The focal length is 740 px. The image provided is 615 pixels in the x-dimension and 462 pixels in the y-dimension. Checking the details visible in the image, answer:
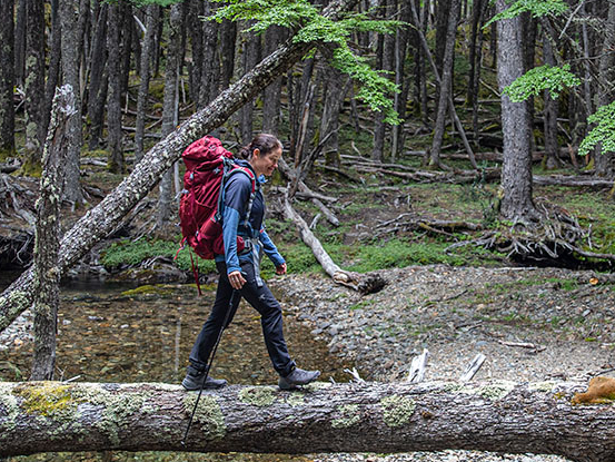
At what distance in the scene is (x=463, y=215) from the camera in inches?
656

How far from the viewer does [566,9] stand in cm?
904

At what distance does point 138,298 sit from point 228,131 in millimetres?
10174

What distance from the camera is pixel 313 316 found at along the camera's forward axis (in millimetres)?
12425

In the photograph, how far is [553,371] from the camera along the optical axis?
840 centimetres

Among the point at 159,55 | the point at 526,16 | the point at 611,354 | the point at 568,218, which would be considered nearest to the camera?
the point at 611,354

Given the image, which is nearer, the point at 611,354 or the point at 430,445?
the point at 430,445

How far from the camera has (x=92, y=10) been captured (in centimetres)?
2394

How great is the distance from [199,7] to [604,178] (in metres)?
11.3

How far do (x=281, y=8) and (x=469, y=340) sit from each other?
5.02m

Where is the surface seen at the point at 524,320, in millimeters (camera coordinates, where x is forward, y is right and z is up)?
(10448, 3058, -1254)

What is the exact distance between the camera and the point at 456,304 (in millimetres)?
11365

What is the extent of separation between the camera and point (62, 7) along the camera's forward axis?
14.9 m

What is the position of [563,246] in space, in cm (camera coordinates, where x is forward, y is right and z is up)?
(1423, 491, -30)

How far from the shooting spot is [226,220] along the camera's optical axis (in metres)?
5.36

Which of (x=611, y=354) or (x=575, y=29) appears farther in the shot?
(x=575, y=29)

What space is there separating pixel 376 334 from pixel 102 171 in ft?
36.1

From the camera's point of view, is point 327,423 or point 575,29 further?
point 575,29

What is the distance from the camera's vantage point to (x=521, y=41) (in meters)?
14.2

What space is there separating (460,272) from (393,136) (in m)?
11.6

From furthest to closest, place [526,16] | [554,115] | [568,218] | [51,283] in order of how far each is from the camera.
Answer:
[554,115] → [526,16] → [568,218] → [51,283]

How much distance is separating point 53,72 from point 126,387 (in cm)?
1466

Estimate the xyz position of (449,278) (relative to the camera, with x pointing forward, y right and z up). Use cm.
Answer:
(1264, 243, -82)
